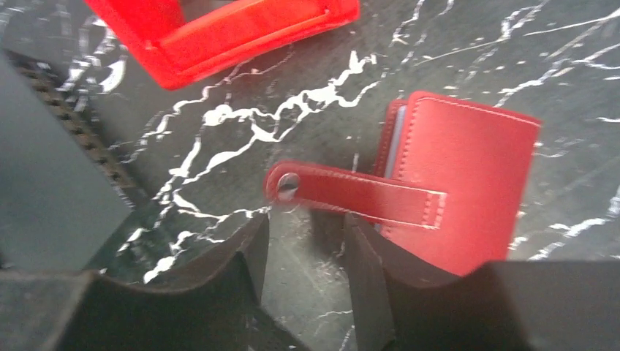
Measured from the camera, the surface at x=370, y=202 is 0.142 meters away.
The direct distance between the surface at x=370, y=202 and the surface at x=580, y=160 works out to 0.121 meters.
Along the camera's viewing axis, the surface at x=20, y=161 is 0.217 meters out.
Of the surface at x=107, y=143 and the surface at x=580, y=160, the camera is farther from the surface at x=107, y=143.
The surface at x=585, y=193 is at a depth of 0.166 meters.
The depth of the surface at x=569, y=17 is 0.165 meters.
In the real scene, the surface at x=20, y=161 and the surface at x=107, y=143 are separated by 0.055 meters, point to point.
